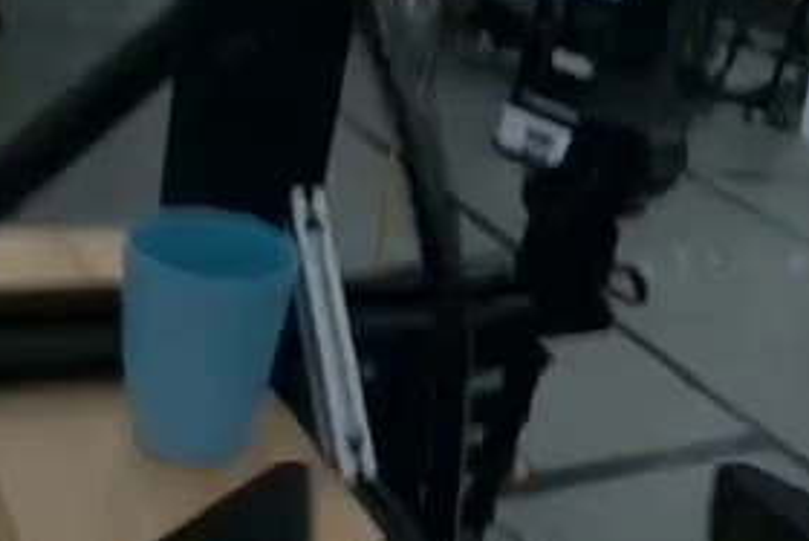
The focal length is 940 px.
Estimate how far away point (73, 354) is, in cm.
49.6
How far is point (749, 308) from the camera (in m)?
3.44
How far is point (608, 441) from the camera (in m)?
2.40
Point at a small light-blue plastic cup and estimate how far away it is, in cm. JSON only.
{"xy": [195, 296], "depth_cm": 40.9}
